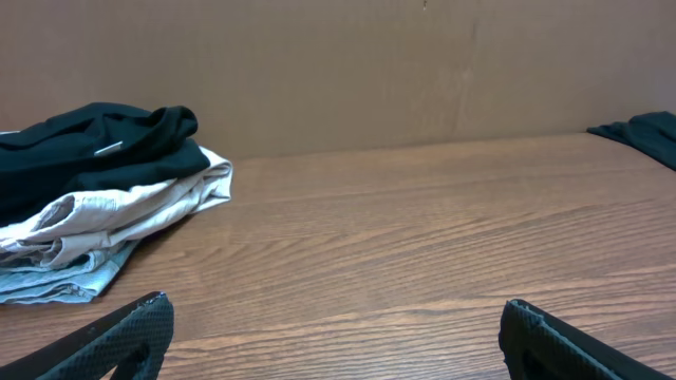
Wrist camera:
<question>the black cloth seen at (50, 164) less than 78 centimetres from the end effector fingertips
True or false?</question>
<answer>True.</answer>
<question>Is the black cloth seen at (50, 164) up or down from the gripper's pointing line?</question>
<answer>Down.</answer>
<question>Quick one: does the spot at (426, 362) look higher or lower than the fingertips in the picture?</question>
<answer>Lower.</answer>
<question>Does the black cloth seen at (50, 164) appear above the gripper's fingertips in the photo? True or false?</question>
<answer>True.</answer>
